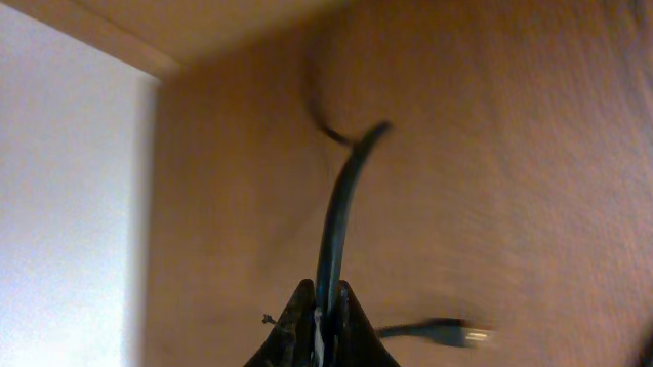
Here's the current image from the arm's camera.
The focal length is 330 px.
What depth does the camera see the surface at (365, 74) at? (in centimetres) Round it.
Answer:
27 centimetres
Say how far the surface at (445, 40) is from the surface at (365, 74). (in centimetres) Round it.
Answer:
6 centimetres
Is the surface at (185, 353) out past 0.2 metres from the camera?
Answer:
Yep
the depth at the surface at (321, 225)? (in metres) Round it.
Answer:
0.27 metres
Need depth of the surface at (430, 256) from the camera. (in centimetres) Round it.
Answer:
22 centimetres
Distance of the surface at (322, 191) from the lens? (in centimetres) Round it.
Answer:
27 centimetres
